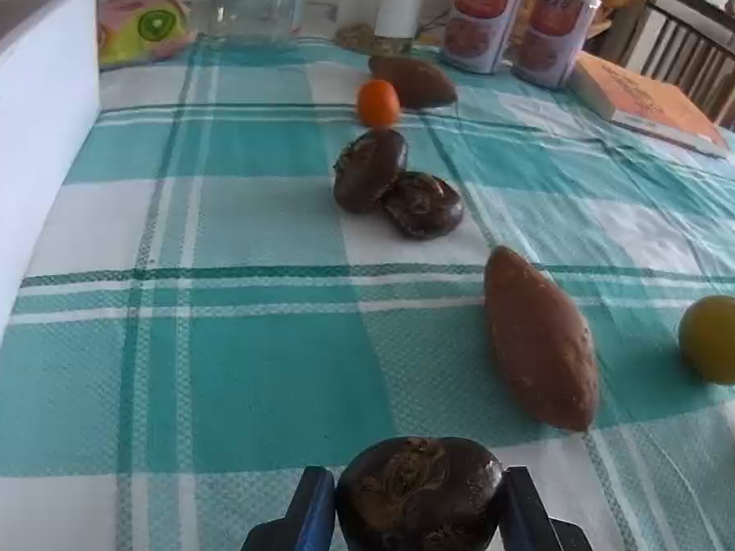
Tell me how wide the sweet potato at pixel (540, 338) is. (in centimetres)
about 4.0 cm

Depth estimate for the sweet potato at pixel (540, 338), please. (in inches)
about 7.3 in

